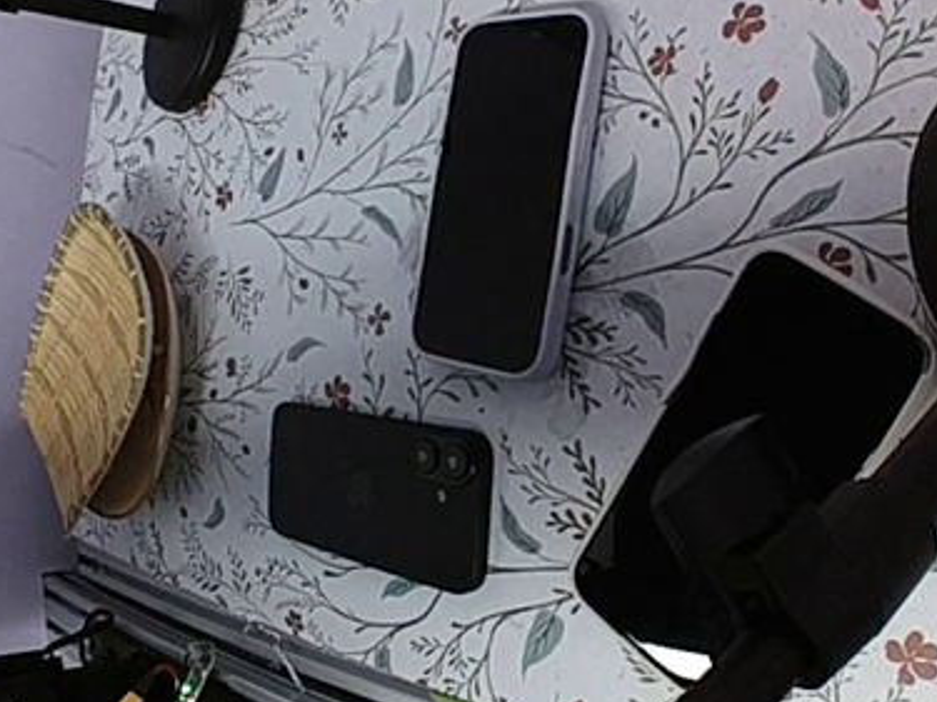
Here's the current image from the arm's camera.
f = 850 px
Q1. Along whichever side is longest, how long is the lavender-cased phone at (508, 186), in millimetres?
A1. 150 millimeters

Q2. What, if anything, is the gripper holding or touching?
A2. The gripper extends over a dark-screened device at the right, but it is unclear whether it is touching it.

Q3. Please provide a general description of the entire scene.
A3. Several phones lie on a pale surface decorated with a pattern of branches, leaves and red flowers. A woven, straw-coloured object with a brown item behind it rests at the left, and black gripper parts enter from the lower right. Metal rails and some wiring are visible at the lower left.

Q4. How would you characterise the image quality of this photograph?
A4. Somewhat soft and grainy.

